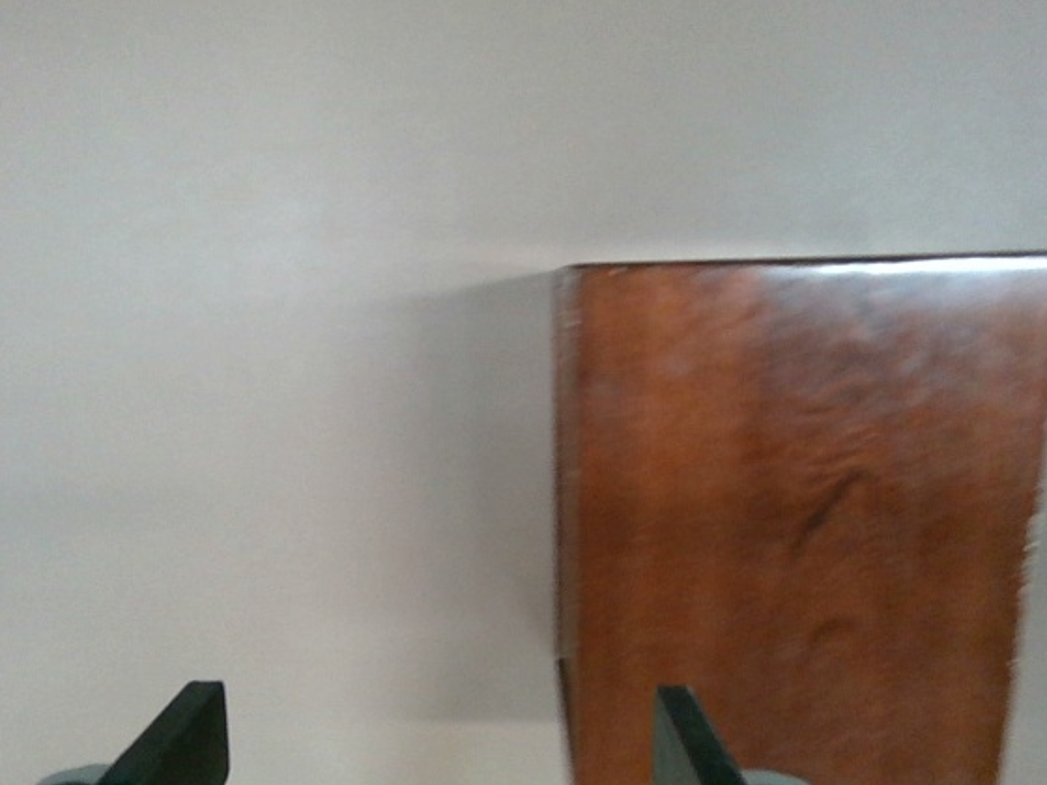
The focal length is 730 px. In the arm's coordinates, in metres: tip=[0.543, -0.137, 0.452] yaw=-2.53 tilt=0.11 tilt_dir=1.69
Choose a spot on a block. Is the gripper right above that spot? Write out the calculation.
Block: pixel (801, 442)
Going straight down, the gripper lands at: (500, 422)
Offset right in the image: about 0.171 m
Offset up in the image: about 0.019 m, ignoring height (the point only appears below the landing spot because of the viewpoint)
Image right, in the arm's axes = (cos(yaw), sin(yaw)) = (cos(-2.53), sin(-2.53)) = (-0.819, -0.574)
Image up, in the arm's axes = (-sin(yaw), cos(yaw)) = (0.574, -0.819)
Move = offset right * image right + offset up * image up = 0.171 * (-0.819, -0.574) + 0.019 * (0.574, -0.819) = (-0.129, -0.114) m
Goal = tip + move = (0.543, -0.137) + (-0.129, -0.114) = (0.414, -0.251) m
Distance to move = sqrt((-0.129)^2 + (-0.114)^2) = 0.172 m
Lined up (within 0.02 m)? 0.172 >= 0.02, so no
